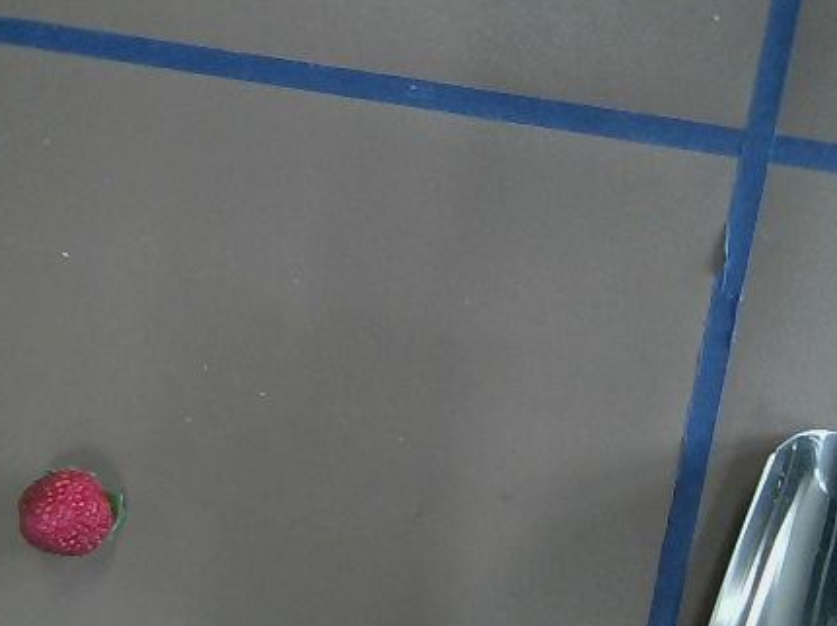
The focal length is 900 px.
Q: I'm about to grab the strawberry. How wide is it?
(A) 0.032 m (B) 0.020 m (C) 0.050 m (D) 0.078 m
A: A
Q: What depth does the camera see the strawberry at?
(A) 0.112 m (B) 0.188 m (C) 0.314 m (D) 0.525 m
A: C
